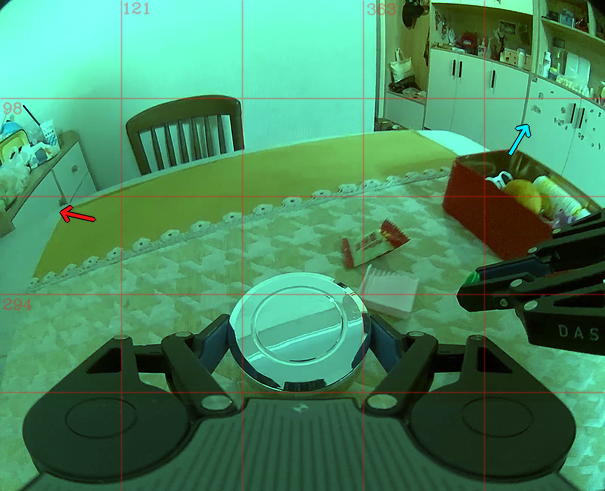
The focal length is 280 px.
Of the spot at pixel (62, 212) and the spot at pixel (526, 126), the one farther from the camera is the spot at pixel (526, 126).
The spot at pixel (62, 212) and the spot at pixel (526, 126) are 2316mm apart.
